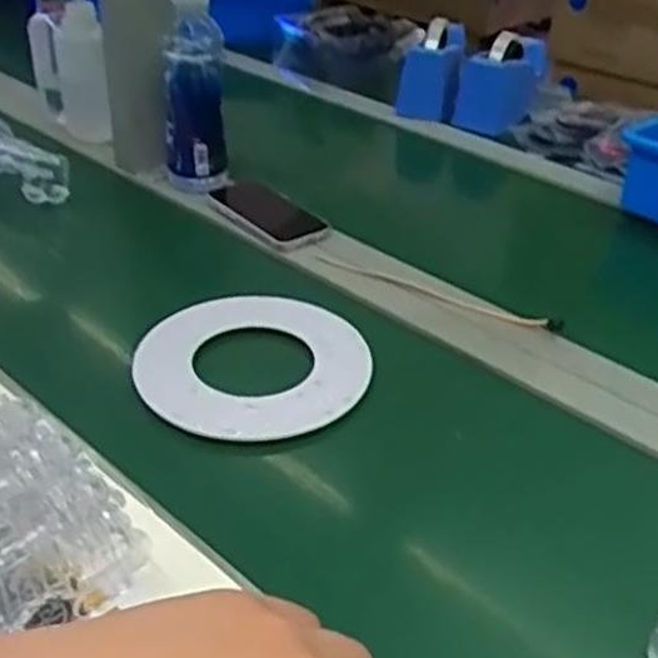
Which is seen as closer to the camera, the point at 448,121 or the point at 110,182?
the point at 110,182

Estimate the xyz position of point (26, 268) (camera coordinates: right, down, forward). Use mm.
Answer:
(-393, -79, 1110)

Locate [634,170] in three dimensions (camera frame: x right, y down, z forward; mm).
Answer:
(346, -179, 956)

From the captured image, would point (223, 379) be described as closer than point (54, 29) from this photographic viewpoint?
Yes

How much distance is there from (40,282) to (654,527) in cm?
83.1

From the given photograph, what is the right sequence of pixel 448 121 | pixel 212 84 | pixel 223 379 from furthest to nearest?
pixel 448 121, pixel 212 84, pixel 223 379

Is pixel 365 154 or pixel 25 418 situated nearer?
pixel 25 418

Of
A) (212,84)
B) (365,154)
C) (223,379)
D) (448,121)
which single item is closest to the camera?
(223,379)

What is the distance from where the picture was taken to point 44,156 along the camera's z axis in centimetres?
96.6

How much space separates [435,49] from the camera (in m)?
1.21

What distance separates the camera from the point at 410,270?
84.9 cm

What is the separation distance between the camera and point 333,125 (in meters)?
1.32

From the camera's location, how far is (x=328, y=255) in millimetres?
893

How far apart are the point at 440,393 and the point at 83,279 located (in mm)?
603

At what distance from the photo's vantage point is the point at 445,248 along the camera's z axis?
1540mm

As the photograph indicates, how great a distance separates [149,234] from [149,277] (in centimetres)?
10.5

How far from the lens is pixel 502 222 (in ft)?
4.61

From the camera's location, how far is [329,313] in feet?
2.56

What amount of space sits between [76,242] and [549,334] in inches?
22.35

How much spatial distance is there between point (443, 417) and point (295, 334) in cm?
16.0

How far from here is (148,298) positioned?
3.807 ft

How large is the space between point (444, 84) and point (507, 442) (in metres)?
0.66

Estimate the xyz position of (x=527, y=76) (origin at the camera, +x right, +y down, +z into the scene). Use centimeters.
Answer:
(27.9, -35.5, 119.2)
